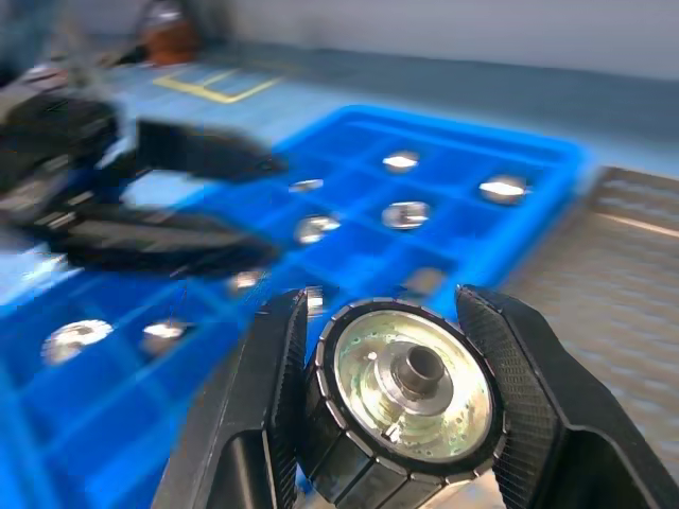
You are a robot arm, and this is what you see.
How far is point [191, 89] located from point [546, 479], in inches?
Approximately 32.8 in
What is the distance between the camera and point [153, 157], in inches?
Approximately 7.9 in
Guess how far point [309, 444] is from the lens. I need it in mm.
Approximately 73 mm
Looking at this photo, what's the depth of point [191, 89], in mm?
Approximately 766 mm
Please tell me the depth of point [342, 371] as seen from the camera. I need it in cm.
Approximately 7.4 cm
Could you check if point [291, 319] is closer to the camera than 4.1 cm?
No
